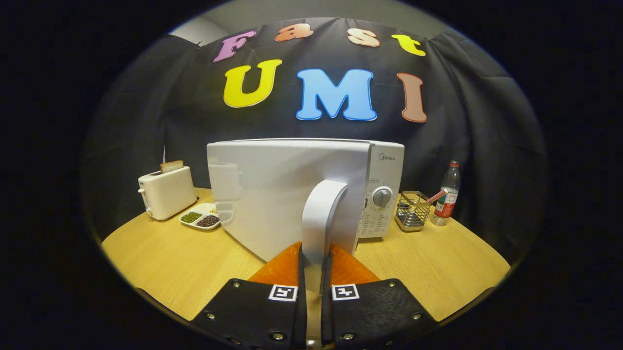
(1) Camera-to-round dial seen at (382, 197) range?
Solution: 28.2 cm
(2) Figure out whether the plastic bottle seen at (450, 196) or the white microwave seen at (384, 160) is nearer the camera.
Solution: The white microwave
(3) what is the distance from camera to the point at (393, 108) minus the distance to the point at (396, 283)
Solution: 50.2 cm
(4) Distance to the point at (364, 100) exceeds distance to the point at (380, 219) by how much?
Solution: 26.1 cm
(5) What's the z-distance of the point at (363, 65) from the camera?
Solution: 51.6 cm
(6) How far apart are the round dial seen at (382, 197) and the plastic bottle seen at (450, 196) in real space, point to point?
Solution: 25.8 cm
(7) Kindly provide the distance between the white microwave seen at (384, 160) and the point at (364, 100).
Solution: 47.2 cm
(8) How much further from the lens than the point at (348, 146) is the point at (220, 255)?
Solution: 13.8 cm
